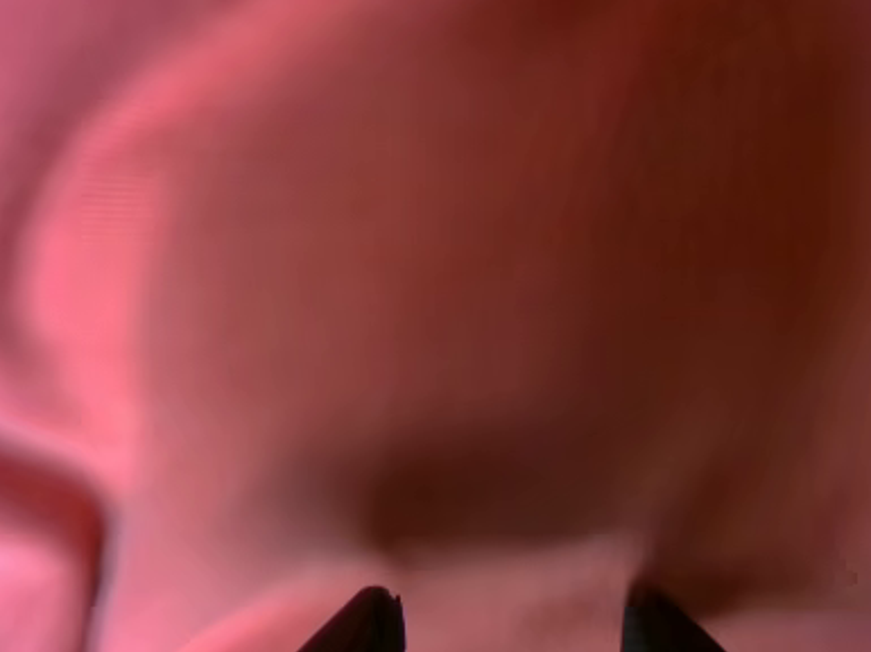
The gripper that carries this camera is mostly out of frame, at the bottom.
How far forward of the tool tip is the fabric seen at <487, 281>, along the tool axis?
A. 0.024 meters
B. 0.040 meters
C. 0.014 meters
A
